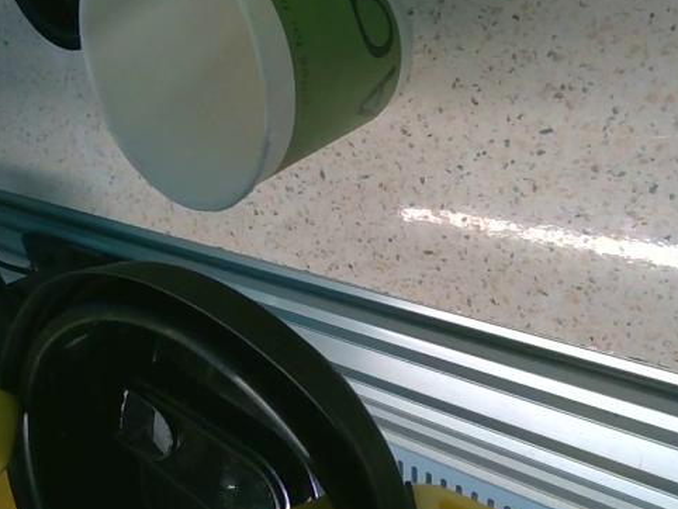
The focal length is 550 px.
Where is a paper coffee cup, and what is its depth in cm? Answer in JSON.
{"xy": [228, 72], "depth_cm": 17.1}
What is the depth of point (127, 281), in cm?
8.3
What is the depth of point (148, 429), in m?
0.110
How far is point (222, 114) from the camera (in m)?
0.182
